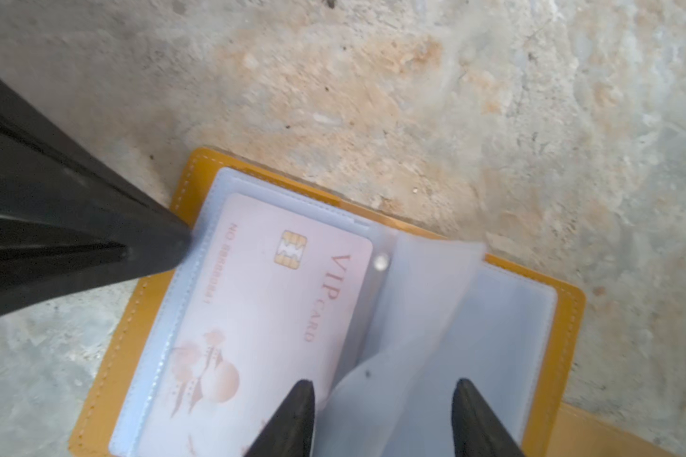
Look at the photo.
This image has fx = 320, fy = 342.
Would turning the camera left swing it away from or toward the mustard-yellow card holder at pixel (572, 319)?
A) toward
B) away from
B) away from

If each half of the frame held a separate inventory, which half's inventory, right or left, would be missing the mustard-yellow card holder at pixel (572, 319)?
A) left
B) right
A) left

